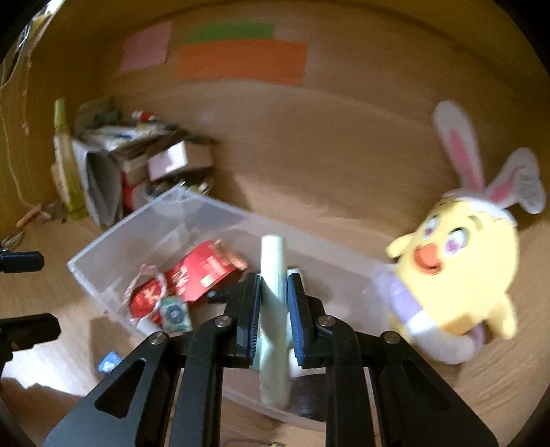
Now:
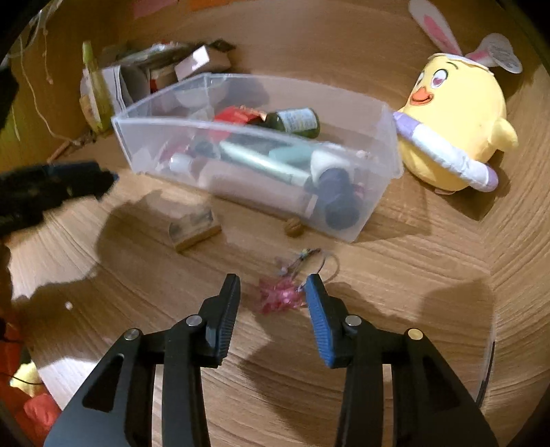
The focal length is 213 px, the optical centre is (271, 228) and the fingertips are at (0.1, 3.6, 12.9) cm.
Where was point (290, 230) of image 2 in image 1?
[261, 424]
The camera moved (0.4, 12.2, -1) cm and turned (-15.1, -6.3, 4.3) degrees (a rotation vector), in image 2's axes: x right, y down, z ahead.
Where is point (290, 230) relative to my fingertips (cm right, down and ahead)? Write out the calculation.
In image 1: (261, 424)
Lens distortion: too large to triangulate
Estimated depth: about 16.1 cm
Right of the camera = (x - centre x) * depth / focal length = (290 - 271) * 16.1 / 213 = 1.4 cm
Down from the camera = (y - centre y) * depth / focal length = (230 - 228) * 16.1 / 213 = 0.2 cm
Offset = (right, down, depth) - fingertips = (1.4, 0.2, 16.1) - (0.1, 3.6, 12.9) = (1.3, -3.4, 3.2) cm
Between the fingers? no
